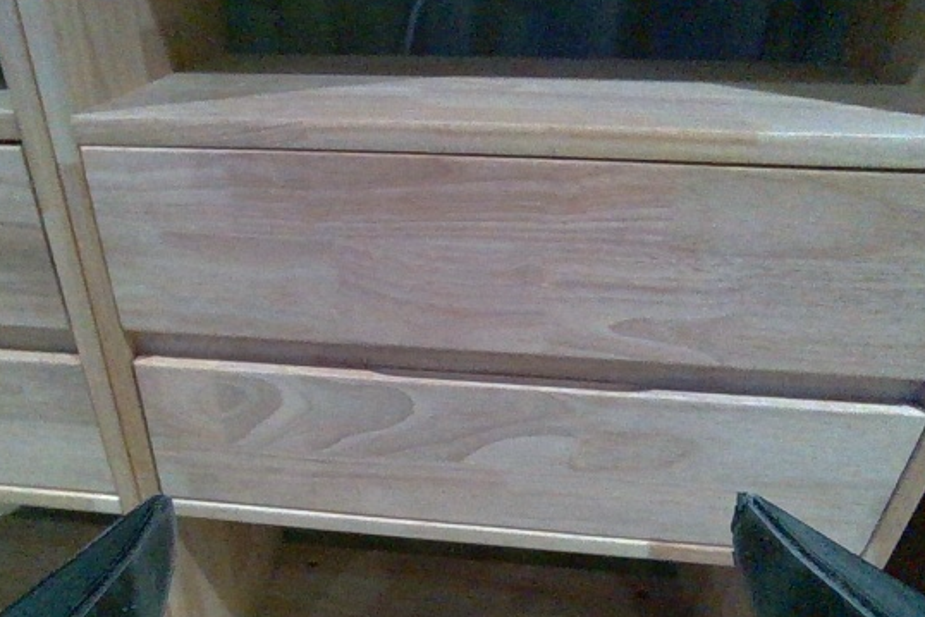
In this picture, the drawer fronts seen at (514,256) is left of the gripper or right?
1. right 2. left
1. right
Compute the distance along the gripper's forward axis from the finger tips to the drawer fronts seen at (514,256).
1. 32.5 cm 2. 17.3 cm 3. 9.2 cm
1. 32.5 cm
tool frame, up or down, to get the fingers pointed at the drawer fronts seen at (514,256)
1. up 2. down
2. down
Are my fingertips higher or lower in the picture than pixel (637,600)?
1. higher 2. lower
1. higher
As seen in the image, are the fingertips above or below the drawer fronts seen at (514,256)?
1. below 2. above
1. below
